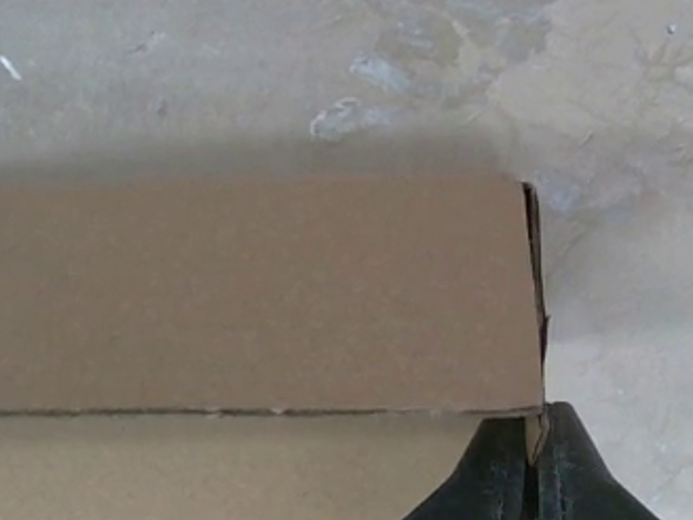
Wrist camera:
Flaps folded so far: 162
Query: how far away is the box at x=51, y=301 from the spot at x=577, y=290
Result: The vector from the spot at x=577, y=290 to the box at x=51, y=301 has a length of 21.7 cm.
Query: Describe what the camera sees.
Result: A brown cardboard box with a flap along its top fills the lower left of the view, resting against a worn, stained grey surface. The dark tips of a gripper reach in from the bottom, at the corner of the flap.
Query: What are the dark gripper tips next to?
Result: They are next to the corner of the cardboard flap.
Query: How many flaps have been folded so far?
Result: 162 flaps
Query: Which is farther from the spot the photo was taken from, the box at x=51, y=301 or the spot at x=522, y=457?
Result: Given the box at x=51, y=301 and the spot at x=522, y=457, the farther one from the lens is the box at x=51, y=301.
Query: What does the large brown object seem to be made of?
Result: It seems to be made of corrugated cardboard.
